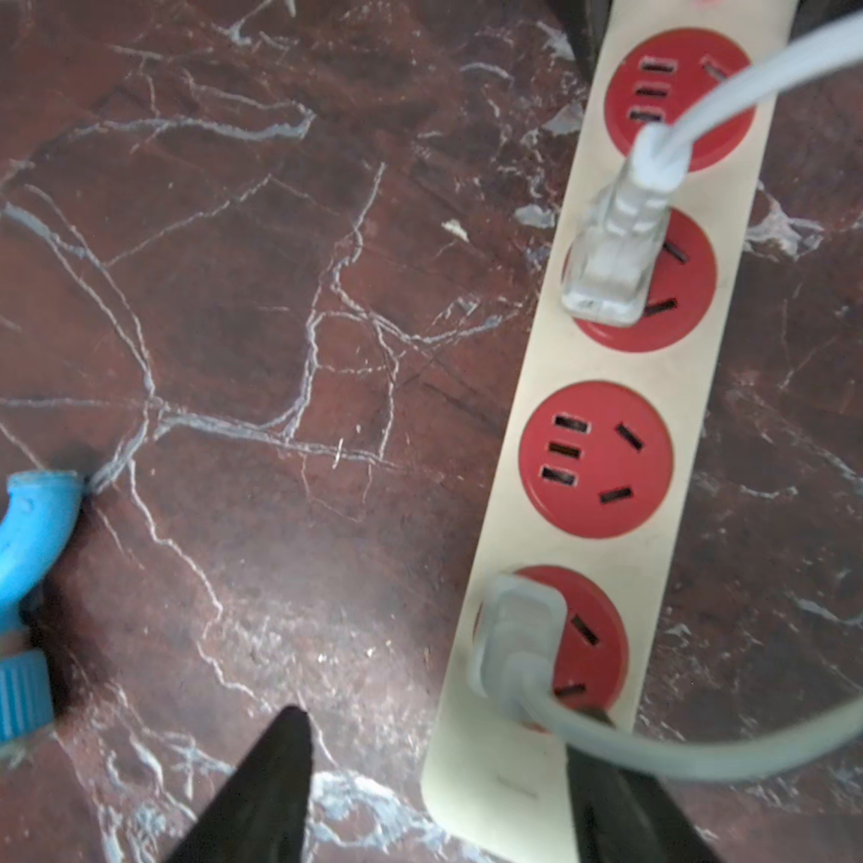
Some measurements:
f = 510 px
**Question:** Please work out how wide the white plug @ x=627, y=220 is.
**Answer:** 1.7 centimetres.

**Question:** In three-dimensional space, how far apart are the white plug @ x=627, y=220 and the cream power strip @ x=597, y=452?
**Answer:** 5.0 centimetres.

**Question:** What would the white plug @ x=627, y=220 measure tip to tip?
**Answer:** 4.4 centimetres.

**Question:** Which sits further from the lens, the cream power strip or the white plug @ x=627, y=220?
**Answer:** The cream power strip.

